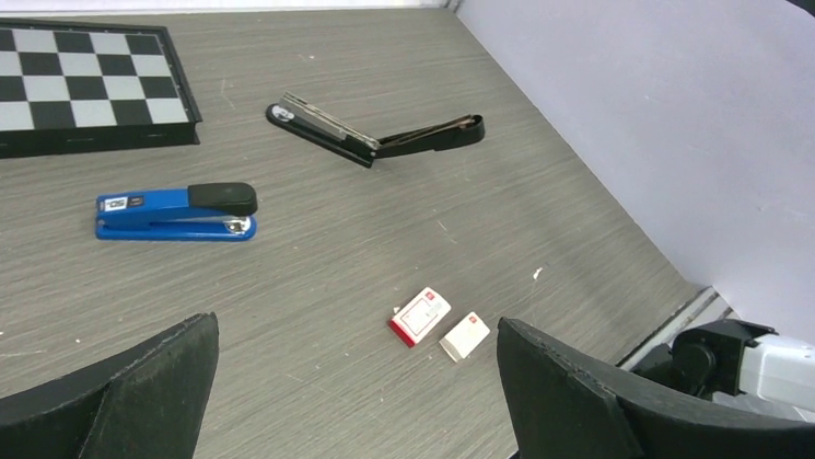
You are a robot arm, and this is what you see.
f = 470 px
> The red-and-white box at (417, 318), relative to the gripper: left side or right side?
Right.
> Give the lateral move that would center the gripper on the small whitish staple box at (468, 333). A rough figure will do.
119 millimetres to the right.
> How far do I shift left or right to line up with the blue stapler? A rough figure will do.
153 millimetres to the left.
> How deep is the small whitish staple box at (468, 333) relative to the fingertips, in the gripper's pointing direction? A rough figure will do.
Approx. 197 millimetres.
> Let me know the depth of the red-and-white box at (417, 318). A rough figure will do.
Approx. 512 millimetres.
